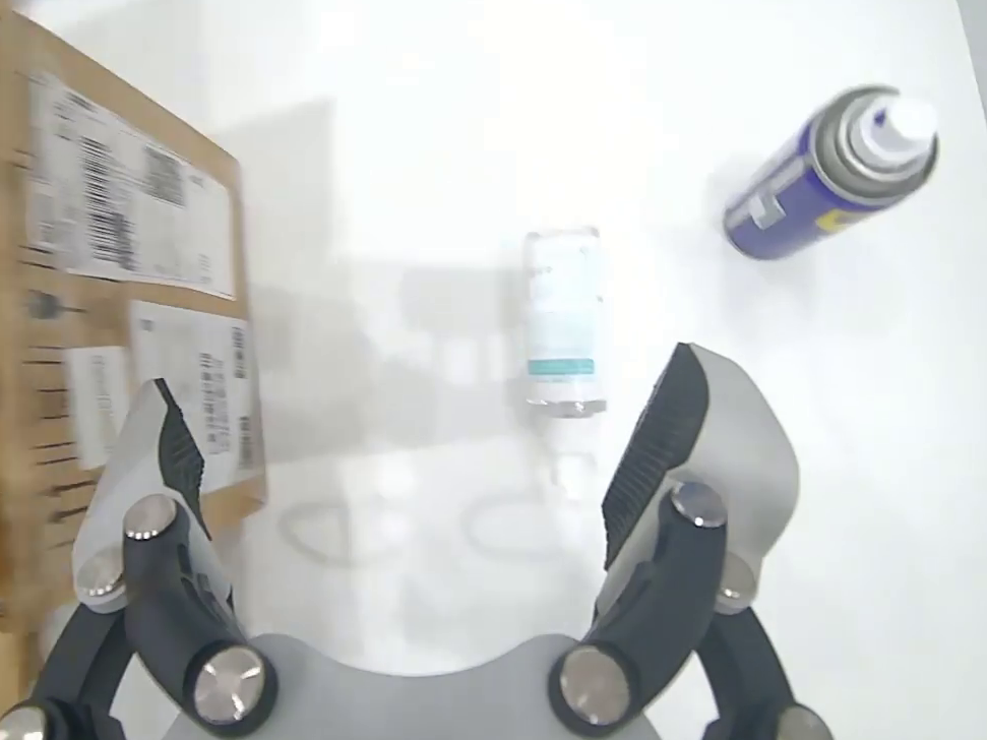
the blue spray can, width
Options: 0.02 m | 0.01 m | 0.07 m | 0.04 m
0.04 m
